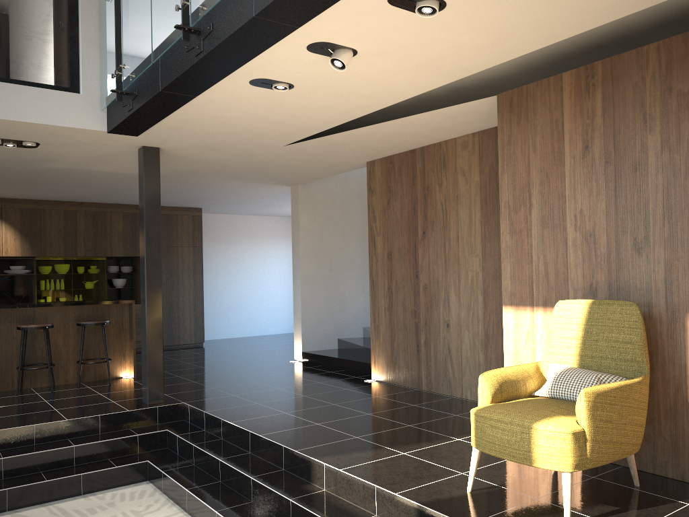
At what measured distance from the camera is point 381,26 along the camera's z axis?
133 inches

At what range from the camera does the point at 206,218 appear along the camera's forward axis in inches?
501

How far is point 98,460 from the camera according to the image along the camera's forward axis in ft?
18.0

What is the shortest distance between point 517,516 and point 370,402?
3.00 meters

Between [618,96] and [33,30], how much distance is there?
2241cm

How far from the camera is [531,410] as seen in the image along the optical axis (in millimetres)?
3302

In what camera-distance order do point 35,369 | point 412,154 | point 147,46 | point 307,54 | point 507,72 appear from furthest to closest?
point 35,369 > point 412,154 > point 507,72 > point 147,46 > point 307,54

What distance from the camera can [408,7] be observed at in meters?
3.15

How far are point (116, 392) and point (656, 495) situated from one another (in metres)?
5.67

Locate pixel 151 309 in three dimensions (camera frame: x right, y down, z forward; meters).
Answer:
(-2.01, 0.44, 6.22)

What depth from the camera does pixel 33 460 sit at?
5169mm

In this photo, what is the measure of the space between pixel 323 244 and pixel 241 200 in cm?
233

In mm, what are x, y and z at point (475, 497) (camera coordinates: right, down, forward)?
(749, 1322, 3415)

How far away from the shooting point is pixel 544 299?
4371 mm

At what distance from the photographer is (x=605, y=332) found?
367 centimetres

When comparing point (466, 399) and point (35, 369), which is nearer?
point (466, 399)

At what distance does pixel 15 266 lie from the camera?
33.6ft

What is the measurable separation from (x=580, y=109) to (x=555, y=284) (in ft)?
4.04

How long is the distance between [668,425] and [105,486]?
4.49m

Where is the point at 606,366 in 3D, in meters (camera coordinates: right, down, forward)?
(1.59, 0.61, 3.63)

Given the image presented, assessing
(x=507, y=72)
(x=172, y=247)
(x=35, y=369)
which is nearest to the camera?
(x=507, y=72)

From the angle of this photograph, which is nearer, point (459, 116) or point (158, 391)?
point (459, 116)

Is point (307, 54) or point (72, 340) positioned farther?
point (72, 340)
